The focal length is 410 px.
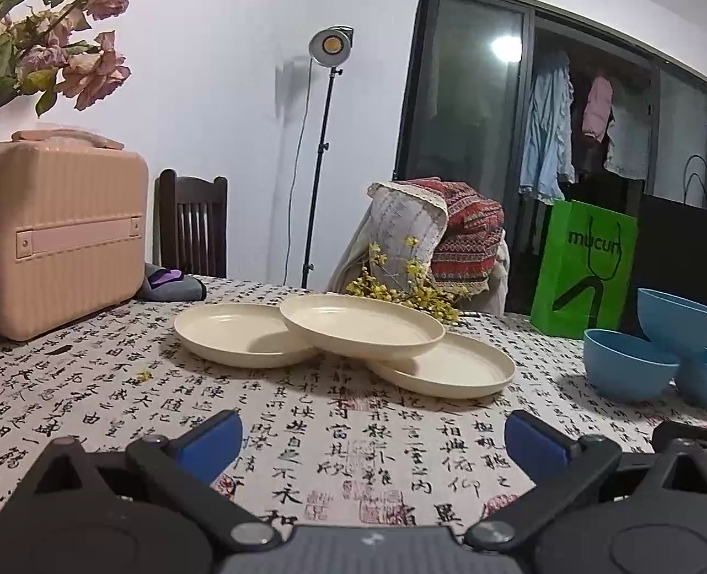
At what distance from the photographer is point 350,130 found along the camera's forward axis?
2.023 m

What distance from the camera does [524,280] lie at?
132.15 inches

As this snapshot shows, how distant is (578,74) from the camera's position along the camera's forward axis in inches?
97.79

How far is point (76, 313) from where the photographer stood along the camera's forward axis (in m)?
0.472

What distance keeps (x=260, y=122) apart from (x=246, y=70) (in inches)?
12.92

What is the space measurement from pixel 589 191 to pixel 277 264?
8.154 feet

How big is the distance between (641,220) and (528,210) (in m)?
2.266

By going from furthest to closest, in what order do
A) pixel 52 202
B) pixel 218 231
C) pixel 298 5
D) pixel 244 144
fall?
1. pixel 298 5
2. pixel 244 144
3. pixel 218 231
4. pixel 52 202

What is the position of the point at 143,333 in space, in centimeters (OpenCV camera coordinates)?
(-28.2, 5.8, 49.9)

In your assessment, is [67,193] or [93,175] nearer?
[67,193]

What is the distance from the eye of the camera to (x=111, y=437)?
0.893 feet

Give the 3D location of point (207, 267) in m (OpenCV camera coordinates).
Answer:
(-0.463, -0.065, 1.247)

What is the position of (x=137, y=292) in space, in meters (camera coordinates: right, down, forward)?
(-0.372, 0.005, 0.640)

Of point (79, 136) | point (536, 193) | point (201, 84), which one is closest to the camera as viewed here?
point (79, 136)

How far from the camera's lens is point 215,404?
1.174 ft

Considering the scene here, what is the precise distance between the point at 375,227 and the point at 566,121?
212.5 cm

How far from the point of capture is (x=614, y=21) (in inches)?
72.61

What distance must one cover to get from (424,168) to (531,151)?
1054 millimetres

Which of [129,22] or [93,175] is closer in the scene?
[93,175]

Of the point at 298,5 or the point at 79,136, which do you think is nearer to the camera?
the point at 79,136

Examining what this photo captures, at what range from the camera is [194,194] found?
1.137 metres

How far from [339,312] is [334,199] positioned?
156.6 cm

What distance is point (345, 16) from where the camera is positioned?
1.932 metres
